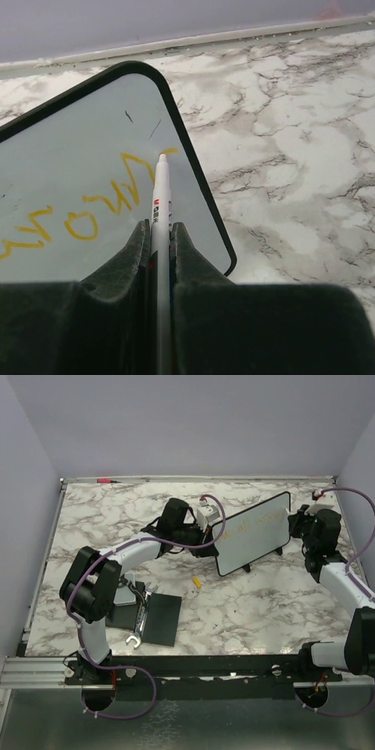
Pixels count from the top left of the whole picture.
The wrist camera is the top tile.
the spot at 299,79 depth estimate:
39.8 centimeters.
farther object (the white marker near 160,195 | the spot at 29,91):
The spot at 29,91.
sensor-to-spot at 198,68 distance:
42.8 centimeters.
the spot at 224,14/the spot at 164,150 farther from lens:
The spot at 224,14.
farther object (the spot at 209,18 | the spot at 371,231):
The spot at 209,18.
